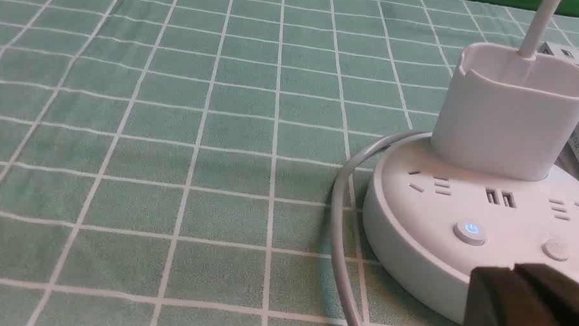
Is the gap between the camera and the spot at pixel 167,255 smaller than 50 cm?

Yep.

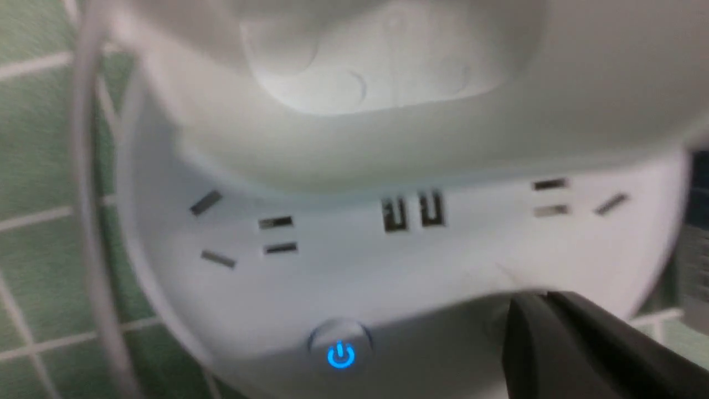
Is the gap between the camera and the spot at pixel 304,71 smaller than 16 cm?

Yep.

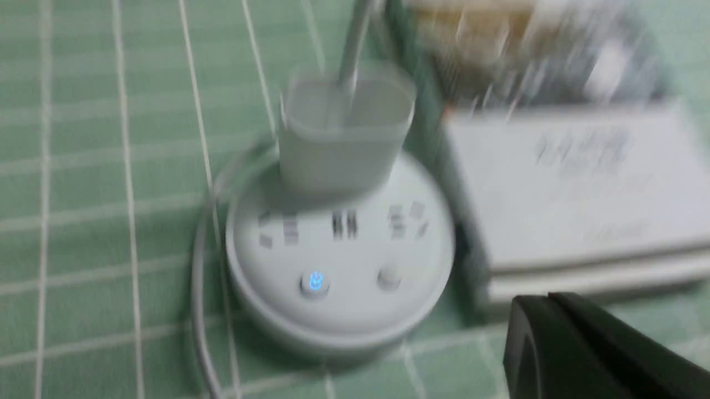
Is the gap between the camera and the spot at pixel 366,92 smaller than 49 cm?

Yep.

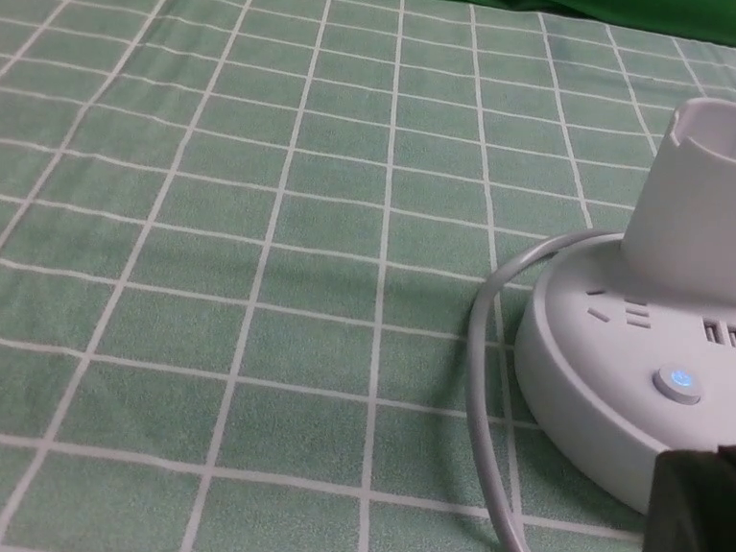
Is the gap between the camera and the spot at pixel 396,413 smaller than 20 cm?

Nope.

